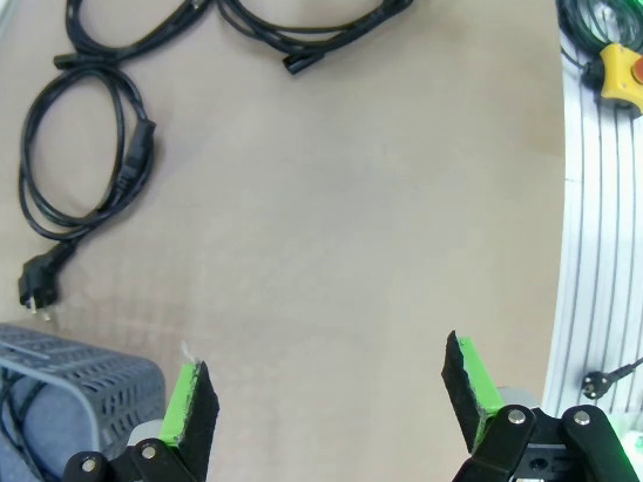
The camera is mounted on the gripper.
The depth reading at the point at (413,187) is 13 in.
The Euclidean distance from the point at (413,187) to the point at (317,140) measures 3 in.
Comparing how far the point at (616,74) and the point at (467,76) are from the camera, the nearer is the point at (467,76).
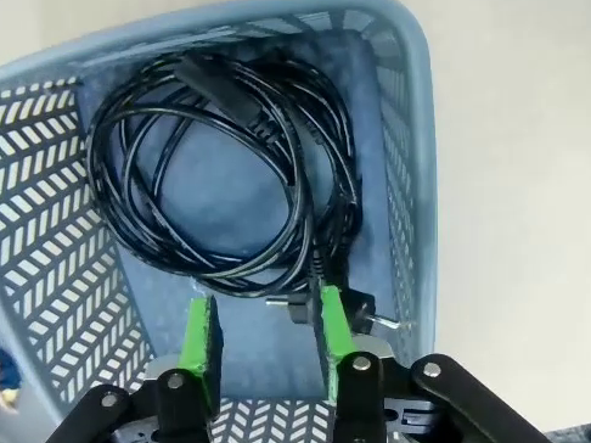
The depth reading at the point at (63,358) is 10 in.
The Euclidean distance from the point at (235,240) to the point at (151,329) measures 5 in.
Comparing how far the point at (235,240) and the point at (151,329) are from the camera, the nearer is the point at (235,240).
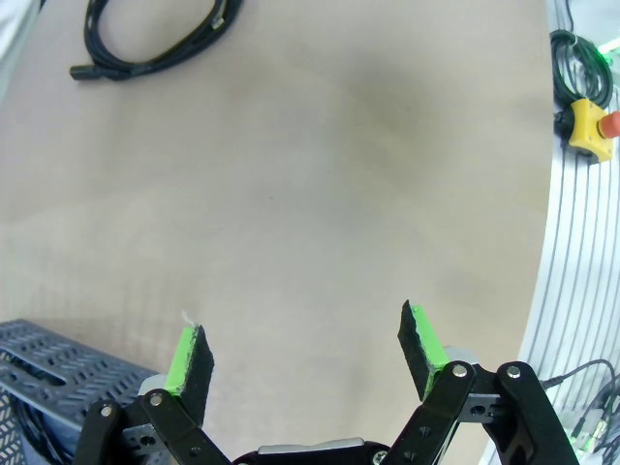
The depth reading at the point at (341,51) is 11 in.
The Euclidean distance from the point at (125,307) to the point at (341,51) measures 12 in.
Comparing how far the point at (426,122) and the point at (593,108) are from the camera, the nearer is the point at (426,122).
